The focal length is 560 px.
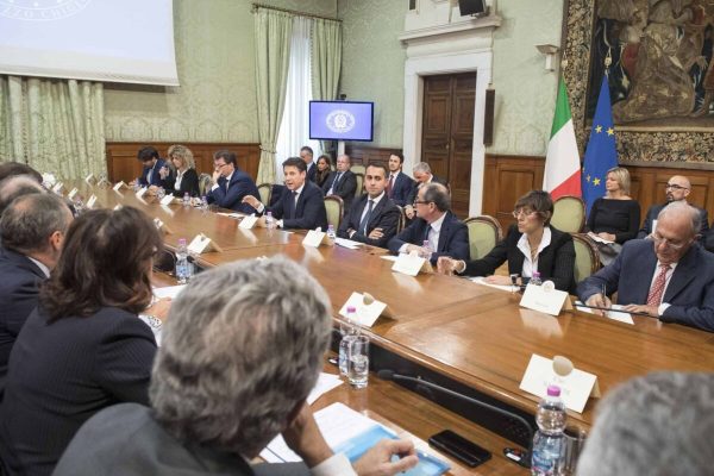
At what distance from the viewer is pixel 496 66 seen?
22.6 ft

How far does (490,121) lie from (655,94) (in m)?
1.87

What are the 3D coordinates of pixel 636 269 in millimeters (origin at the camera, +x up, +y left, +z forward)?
(-147, -1305, 2619)

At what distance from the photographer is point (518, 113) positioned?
679 cm

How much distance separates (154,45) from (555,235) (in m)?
6.42

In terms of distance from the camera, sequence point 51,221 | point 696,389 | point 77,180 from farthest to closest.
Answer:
1. point 77,180
2. point 51,221
3. point 696,389

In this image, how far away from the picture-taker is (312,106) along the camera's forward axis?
8664 mm

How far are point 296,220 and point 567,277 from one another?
2285 millimetres

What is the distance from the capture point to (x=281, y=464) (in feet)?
3.25

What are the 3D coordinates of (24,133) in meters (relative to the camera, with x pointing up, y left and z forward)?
(1.29, 4.12, 6.95)

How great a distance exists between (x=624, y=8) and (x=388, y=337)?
5488 mm

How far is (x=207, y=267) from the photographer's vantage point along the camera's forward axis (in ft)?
9.33

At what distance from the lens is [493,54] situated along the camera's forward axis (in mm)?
6902

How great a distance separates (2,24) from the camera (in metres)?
6.47

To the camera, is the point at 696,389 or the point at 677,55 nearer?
the point at 696,389

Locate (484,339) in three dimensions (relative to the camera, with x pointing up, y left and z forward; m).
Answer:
(-0.33, -0.41, 1.81)

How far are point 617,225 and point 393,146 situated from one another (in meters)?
4.03

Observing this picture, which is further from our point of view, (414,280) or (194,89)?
(194,89)

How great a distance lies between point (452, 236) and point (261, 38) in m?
6.22

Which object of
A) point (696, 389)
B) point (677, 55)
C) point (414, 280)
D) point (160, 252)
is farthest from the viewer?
point (677, 55)

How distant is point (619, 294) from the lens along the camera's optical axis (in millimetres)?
2686

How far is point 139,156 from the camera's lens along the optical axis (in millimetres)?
7262

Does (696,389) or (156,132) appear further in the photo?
(156,132)
